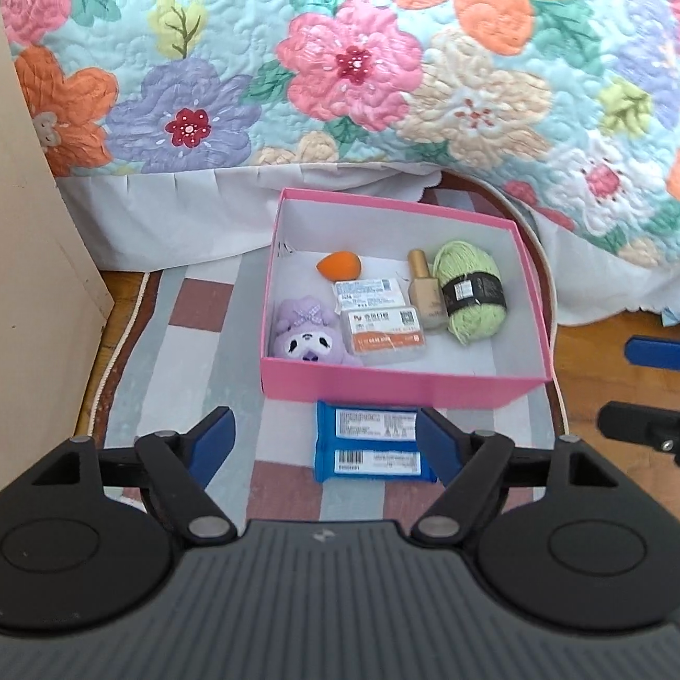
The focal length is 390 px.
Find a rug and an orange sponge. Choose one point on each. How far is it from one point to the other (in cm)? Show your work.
Rug: at (208, 335), depth ≈ 43.7 cm
Orange sponge: at (339, 264), depth ≈ 46.0 cm
Gap in the image plane ≈ 17.2 cm
Depth gap = 46.0 − 43.7 = 2.3 cm
Distance = √(gap in the image plane² + depth gap²) = √(17.2² + 2.3²) = 17.4 cm
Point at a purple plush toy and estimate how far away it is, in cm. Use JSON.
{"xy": [304, 337], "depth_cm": 40.5}
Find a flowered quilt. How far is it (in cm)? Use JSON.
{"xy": [369, 78], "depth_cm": 34.2}
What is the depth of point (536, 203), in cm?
39.7
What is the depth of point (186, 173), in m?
0.40
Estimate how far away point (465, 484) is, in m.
0.07
